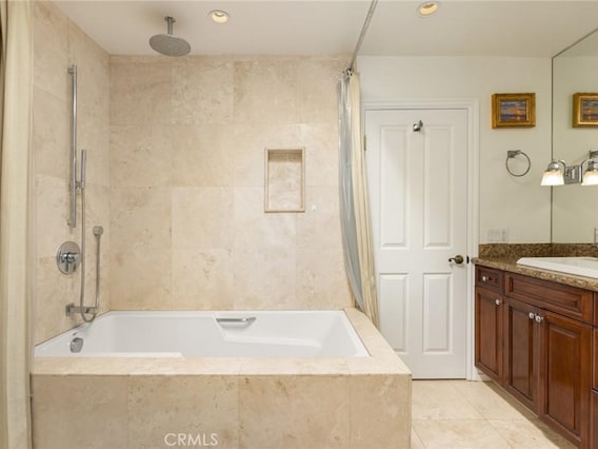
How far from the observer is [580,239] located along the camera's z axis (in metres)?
2.28

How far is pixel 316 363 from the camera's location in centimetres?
144

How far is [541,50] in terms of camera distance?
2.34 meters

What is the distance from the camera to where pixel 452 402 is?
2.17 metres

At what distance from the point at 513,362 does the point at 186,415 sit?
6.28 ft

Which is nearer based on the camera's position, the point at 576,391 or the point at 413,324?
the point at 576,391

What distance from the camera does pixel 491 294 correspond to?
226 cm

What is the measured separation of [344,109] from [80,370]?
2084 mm

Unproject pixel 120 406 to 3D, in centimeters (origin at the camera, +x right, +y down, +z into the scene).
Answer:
(-74, 75, 135)

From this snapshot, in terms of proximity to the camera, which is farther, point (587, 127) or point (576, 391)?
point (587, 127)

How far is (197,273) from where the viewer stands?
7.71 feet

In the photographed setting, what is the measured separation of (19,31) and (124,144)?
1.00 metres

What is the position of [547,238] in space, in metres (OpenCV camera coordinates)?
(1.85, 0.11, 2.45)

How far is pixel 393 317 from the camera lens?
2458 millimetres

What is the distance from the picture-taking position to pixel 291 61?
2353 mm

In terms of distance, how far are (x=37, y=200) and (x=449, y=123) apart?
8.75 ft

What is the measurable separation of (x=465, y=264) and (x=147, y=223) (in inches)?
93.0

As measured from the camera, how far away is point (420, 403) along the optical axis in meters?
2.16

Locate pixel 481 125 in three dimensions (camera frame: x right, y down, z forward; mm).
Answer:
(1355, -731, 2442)

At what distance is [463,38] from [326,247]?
168 cm

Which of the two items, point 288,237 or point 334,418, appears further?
point 288,237
